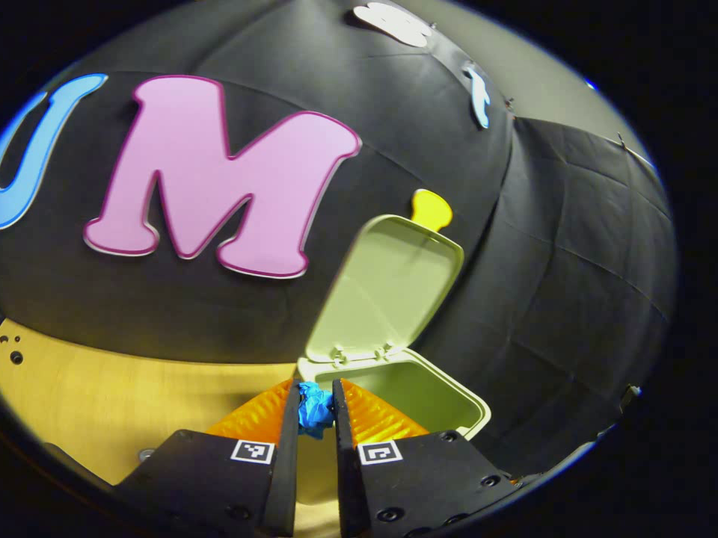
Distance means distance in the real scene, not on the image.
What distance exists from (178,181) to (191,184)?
0.065ft

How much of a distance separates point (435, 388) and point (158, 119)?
0.545 m

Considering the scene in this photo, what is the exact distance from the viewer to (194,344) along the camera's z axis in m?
0.366

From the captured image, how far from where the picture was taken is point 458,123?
19.08 inches

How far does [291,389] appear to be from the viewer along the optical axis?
0.395 ft

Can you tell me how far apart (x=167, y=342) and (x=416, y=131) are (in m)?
0.693

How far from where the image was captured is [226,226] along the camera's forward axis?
293 mm

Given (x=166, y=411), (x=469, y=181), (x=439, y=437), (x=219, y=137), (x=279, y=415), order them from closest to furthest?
1. (x=439, y=437)
2. (x=279, y=415)
3. (x=219, y=137)
4. (x=166, y=411)
5. (x=469, y=181)

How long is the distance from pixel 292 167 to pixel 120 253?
290 millimetres

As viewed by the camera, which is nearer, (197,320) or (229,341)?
(197,320)

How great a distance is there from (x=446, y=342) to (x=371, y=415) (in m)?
0.793

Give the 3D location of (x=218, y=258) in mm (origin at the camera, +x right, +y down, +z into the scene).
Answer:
(-204, -20, 306)

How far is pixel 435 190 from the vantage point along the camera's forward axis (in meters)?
0.510

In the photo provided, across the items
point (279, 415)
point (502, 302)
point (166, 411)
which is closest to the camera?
point (279, 415)

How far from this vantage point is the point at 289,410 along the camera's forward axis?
0.094m

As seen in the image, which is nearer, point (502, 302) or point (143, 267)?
point (143, 267)

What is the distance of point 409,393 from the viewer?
31.4 cm

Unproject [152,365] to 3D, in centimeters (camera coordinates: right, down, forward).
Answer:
(-44.8, 24.8, 34.5)

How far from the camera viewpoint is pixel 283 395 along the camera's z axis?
11.1 cm

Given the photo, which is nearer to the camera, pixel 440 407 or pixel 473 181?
pixel 440 407

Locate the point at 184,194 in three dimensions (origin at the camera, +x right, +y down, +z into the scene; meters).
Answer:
(-0.219, -0.114, 0.235)

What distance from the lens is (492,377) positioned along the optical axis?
0.637 m

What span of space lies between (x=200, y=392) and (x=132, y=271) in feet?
1.059
